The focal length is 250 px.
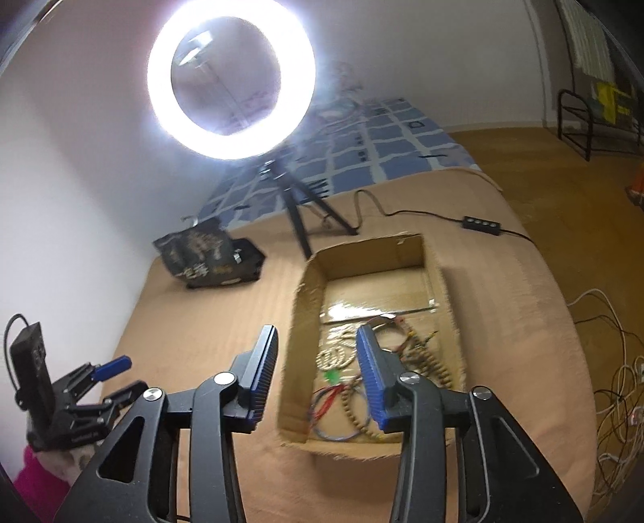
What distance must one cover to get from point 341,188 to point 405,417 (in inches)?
23.65

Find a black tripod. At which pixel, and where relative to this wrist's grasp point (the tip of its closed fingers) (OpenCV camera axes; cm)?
(298, 217), offset (-3.1, -11.6, 25.6)

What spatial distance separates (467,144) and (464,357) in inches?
56.04

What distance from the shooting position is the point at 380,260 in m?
0.348

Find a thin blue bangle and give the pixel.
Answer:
(338, 427)

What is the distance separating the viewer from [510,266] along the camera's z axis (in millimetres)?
280

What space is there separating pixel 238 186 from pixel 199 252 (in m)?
0.586

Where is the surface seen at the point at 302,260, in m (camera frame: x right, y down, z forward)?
(-0.027, -0.013, 0.460)

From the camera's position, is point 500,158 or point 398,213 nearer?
point 398,213

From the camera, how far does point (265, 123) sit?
0.925ft

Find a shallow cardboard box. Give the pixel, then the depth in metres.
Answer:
(299,321), 0.302 metres

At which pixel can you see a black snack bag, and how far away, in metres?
(208,258), 0.460 metres

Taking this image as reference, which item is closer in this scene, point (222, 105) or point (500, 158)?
point (222, 105)

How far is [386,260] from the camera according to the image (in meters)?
0.346

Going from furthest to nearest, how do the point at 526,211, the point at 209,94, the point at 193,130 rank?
the point at 526,211, the point at 193,130, the point at 209,94

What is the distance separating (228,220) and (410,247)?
0.595m

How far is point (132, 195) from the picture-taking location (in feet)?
2.128

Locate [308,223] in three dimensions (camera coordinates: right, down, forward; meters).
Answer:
(-0.020, -0.098, 0.536)

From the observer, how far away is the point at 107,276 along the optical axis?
1.771 feet

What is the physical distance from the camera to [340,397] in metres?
0.259

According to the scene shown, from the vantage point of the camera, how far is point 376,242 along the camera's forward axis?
33.1cm
